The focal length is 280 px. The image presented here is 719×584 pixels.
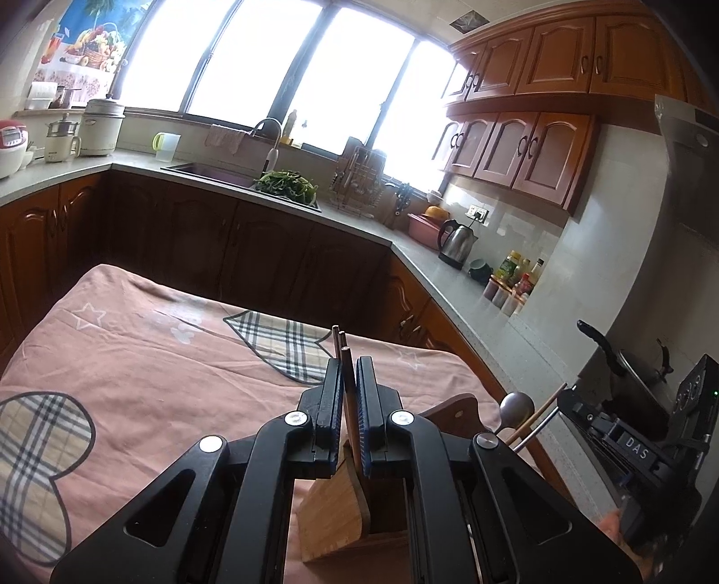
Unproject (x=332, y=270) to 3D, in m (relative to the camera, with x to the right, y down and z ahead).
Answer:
(-0.064, -0.113, 1.288)

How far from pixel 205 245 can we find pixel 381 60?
1.71 meters

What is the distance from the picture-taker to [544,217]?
102.7 cm

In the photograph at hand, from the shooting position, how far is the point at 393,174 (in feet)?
5.98

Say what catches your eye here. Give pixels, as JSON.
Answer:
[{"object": "windows", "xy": [279, 68]}]

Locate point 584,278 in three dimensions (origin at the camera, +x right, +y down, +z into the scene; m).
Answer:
(0.744, -0.050, 0.627)

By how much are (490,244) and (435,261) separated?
39.1 centimetres

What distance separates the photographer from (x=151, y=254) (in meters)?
1.08

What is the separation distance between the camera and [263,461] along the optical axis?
59 mm

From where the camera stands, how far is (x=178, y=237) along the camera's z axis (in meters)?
1.08

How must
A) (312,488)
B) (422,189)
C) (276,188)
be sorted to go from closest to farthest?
(312,488) < (276,188) < (422,189)

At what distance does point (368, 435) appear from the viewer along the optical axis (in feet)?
0.24

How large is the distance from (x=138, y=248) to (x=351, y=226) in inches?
40.80

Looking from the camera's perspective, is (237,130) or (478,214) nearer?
(237,130)

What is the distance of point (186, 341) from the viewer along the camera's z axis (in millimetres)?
339

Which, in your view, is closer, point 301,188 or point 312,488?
point 312,488

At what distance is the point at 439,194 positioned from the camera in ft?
5.97

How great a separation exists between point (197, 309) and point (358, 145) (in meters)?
1.38
